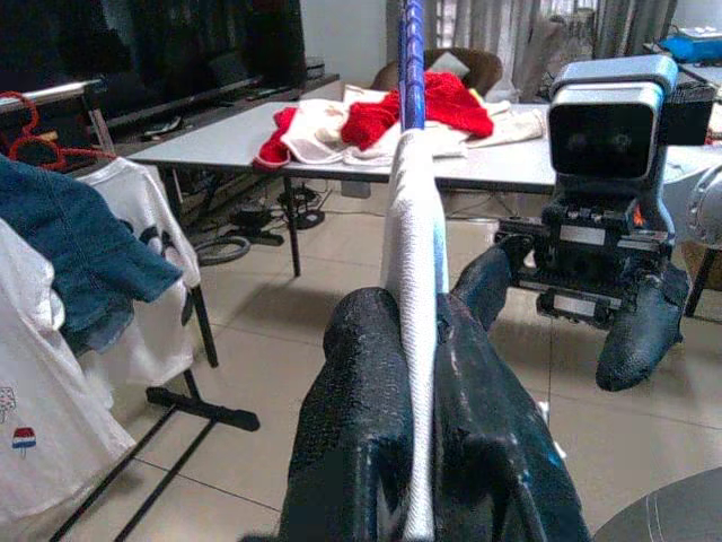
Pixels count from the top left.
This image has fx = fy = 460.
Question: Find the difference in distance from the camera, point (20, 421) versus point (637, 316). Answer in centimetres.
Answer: roughly 61 cm

